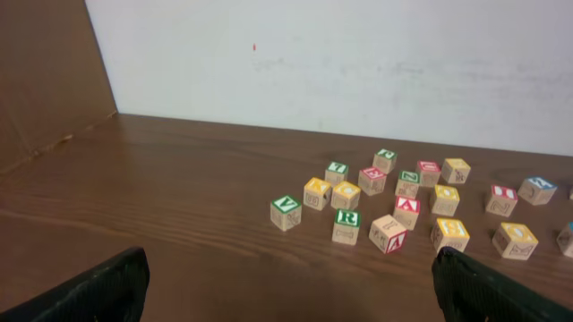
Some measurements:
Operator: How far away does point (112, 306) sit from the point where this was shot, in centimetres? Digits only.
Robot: 8.2
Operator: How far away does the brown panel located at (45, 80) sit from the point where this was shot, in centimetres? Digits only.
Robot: 52.9
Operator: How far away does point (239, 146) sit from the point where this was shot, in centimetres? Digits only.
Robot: 57.1
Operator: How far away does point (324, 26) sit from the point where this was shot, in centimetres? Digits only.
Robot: 52.9
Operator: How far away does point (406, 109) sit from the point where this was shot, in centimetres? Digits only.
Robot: 57.7
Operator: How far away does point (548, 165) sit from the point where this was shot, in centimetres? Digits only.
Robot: 53.1
